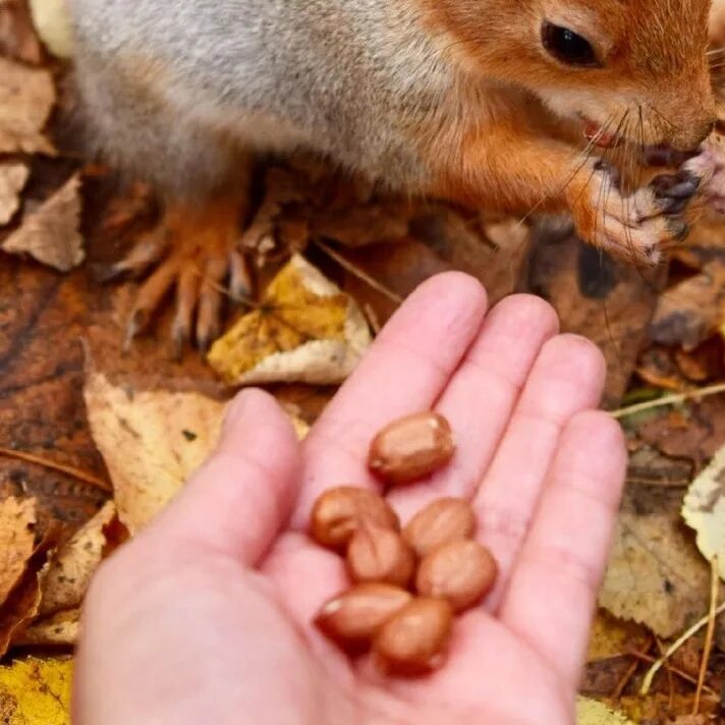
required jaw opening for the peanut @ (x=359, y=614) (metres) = 0.010
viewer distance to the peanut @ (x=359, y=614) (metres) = 0.318
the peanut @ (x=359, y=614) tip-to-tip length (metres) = 0.018
